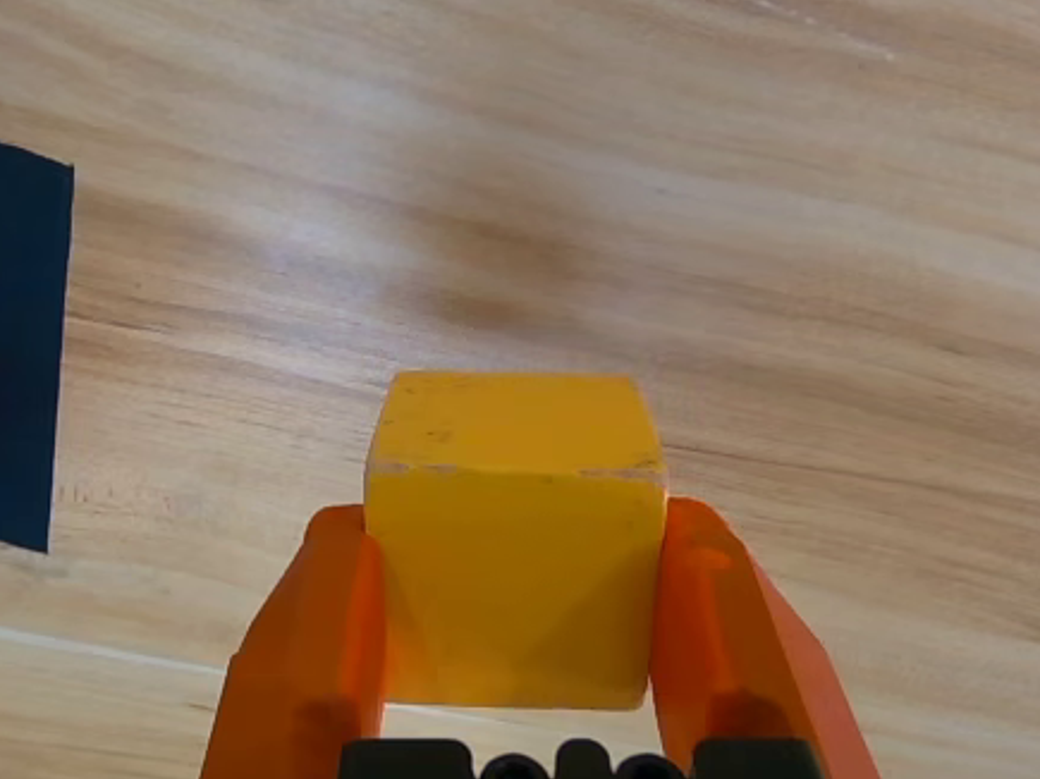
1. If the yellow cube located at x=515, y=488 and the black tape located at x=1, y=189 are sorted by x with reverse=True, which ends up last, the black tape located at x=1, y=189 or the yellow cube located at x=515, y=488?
the black tape
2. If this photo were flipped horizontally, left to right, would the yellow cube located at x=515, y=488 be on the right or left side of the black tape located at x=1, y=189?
left
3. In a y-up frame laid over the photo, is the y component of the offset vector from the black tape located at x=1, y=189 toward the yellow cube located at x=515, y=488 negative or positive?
negative
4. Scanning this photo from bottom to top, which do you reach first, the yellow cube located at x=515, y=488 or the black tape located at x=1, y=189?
the yellow cube
